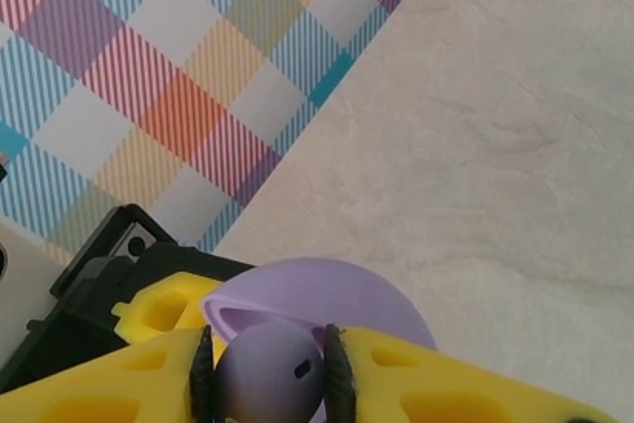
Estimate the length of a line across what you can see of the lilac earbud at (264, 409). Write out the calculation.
Physical span ≈ 1.5 cm
Opposite edges: (215, 409), (317, 409)
Apparent span = 317 - 215 = 102 px
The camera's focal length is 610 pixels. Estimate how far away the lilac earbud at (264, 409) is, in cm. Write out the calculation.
Depth = focal length · physical span / apparent span = 610 · 1.5 / 102 = 9.0 cm
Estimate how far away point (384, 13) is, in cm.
88.2
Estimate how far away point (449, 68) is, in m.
0.661
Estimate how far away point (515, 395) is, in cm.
6.6
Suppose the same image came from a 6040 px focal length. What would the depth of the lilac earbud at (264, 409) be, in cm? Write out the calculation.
Depth = focal length · physical span / apparent span = 6040 · 1.5 / 102 = 88.8 cm
